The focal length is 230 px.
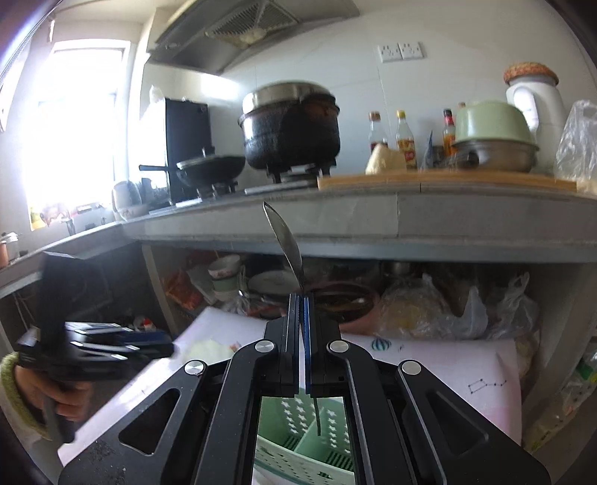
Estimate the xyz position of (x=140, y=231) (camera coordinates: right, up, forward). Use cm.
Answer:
(-63.6, 5.5, 71.7)

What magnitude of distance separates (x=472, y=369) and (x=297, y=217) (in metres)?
0.40

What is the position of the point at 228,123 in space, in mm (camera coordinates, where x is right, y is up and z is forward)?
(-425, 680, 1096)

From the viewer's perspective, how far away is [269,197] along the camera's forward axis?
0.38m

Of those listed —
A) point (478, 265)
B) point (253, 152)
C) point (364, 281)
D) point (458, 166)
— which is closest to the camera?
point (458, 166)

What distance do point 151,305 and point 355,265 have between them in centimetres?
116.4

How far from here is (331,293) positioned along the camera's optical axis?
68.3cm

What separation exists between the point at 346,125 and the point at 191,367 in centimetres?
92.8

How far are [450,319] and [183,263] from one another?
1049mm

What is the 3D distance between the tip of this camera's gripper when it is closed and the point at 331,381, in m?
0.06

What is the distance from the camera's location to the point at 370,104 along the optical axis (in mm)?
732

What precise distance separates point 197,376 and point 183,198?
3.681ft

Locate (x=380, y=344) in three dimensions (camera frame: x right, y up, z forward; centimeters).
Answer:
(14.5, -19.2, 39.8)

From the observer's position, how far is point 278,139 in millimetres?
493

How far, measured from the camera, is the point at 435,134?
0.65m

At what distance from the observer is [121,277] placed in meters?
1.07

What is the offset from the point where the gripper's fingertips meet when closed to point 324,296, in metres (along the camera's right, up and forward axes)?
(0.056, -0.116, 0.546)

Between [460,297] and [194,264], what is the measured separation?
1063mm

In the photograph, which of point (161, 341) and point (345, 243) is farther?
point (345, 243)

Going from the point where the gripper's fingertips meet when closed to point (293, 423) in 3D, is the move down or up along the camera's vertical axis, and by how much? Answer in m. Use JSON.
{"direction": "down", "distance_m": 0.176}

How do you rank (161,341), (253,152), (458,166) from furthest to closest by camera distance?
(253,152)
(458,166)
(161,341)

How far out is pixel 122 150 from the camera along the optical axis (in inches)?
48.18

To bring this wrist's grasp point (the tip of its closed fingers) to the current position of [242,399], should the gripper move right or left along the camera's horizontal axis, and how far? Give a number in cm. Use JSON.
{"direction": "left", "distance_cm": 1.9}

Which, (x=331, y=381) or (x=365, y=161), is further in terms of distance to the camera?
(x=365, y=161)

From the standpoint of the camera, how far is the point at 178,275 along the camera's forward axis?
0.94 meters

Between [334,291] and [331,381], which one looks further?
[334,291]

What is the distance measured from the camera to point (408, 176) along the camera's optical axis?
27.4 centimetres
